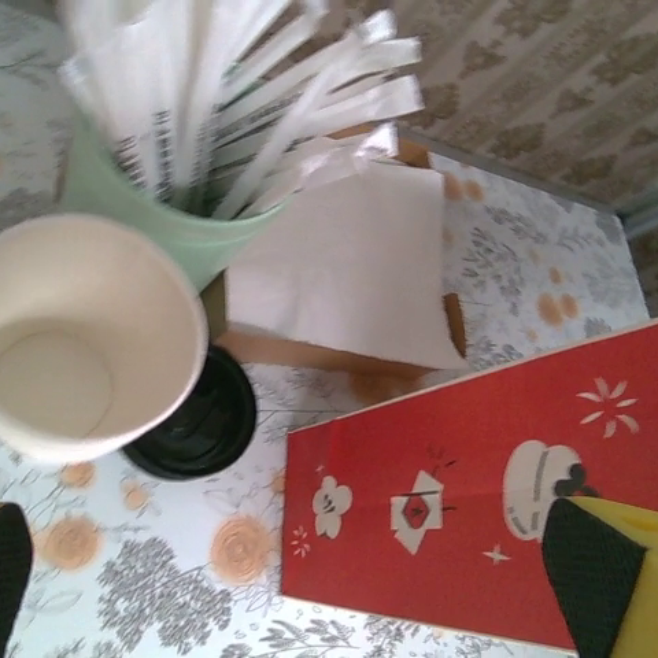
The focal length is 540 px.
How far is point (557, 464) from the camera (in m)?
0.206
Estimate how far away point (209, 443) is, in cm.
34.0
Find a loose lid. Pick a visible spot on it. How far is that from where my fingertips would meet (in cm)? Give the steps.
Where the fingertips would meet: at (286, 525), depth ≈ 9.4 cm
Loose lid: at (192, 429), depth ≈ 34.0 cm
Forward = object depth − fingertip depth = 34.0 − 9.4 = 24.6 cm
Right of the fingertips ≈ -5.5 cm
Down from the fingertips ≈ 2.9 cm
Straight-line distance = √(forward² + right² + down²) = √(24.6² + (-5.5)² + 2.9²) = 25.4 cm
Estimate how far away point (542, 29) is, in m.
0.495
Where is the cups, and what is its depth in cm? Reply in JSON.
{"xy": [81, 350], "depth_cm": 29.1}
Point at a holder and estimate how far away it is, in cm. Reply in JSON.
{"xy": [141, 206], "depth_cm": 22.2}
